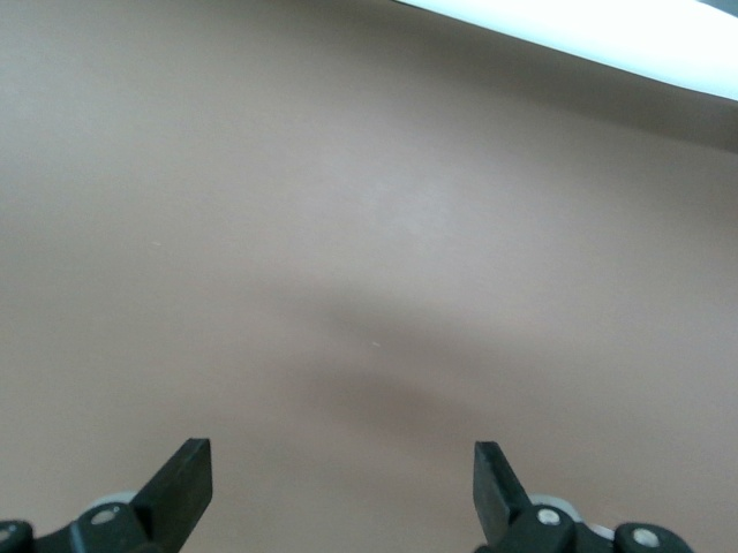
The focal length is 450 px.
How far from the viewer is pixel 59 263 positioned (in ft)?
1.732

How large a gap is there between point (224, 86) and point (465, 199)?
296 mm

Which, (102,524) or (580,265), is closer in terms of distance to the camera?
(102,524)

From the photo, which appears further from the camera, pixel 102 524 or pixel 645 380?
pixel 645 380

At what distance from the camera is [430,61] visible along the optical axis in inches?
18.71

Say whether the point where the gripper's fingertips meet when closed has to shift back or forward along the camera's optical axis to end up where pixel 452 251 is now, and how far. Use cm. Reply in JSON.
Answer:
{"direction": "forward", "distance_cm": 32.1}

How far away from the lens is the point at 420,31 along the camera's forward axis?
47.4 centimetres

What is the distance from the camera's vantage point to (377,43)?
479 millimetres

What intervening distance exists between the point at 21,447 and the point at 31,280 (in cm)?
20.8

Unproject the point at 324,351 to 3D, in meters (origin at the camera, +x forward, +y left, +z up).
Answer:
(0.505, 0.054, -0.080)

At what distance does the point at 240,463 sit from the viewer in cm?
52.2

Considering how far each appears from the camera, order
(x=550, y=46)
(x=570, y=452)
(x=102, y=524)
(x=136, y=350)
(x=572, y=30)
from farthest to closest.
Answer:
(x=136, y=350)
(x=570, y=452)
(x=550, y=46)
(x=572, y=30)
(x=102, y=524)

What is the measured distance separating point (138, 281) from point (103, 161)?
0.145m

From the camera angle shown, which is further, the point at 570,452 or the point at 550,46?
the point at 570,452

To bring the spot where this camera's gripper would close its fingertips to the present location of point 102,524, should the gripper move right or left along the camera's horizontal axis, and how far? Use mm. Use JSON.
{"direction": "left", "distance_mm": 51}

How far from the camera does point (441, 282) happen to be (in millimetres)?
489

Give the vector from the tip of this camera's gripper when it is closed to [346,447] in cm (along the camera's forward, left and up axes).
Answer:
(34.5, 1.9, -12.8)

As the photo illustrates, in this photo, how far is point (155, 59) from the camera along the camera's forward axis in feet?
1.648

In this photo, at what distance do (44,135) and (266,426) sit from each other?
0.430 m

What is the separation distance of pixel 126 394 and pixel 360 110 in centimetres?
43.0

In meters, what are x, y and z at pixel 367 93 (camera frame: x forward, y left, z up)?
(0.483, 0.006, 0.204)

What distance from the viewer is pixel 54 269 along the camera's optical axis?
20.83 inches

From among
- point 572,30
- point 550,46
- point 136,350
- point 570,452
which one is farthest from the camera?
point 136,350

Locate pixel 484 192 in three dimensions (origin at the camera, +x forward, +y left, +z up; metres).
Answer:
(0.478, -0.120, 0.095)

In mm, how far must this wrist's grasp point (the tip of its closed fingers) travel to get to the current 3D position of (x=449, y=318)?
340

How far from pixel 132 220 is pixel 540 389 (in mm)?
501

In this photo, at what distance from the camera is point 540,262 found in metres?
0.478
